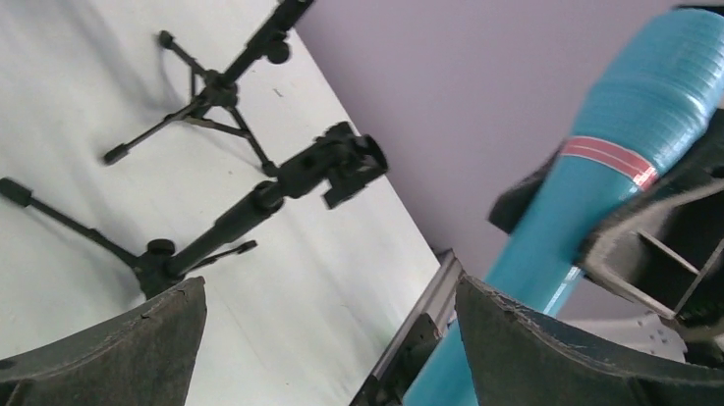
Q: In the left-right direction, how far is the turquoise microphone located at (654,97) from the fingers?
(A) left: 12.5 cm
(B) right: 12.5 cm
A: B
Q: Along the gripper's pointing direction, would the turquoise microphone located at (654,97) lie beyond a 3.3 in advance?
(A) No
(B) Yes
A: A
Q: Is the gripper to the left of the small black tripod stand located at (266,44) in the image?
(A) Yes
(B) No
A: B
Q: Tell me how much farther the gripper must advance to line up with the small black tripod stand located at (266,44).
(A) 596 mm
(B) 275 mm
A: B
